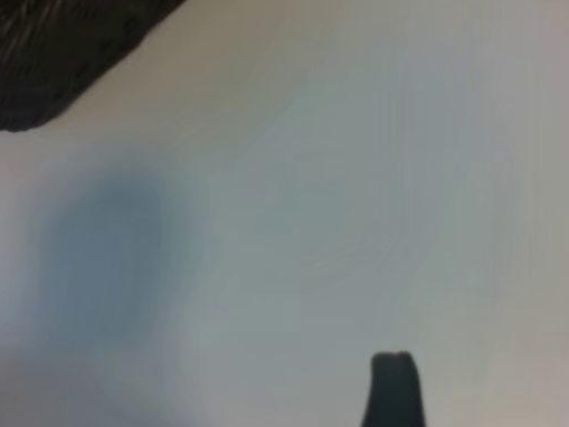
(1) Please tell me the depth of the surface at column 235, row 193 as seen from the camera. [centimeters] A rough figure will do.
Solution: Its depth is about 35 cm.
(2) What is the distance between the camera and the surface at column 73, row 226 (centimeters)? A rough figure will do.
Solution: Looks like 40 cm.
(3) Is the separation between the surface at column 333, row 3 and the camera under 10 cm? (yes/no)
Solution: no
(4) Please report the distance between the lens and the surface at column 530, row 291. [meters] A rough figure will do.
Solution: Its depth is about 0.28 m.
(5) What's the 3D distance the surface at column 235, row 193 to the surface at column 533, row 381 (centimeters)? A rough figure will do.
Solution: It's about 19 cm.
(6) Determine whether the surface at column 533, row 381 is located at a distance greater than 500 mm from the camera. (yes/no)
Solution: no
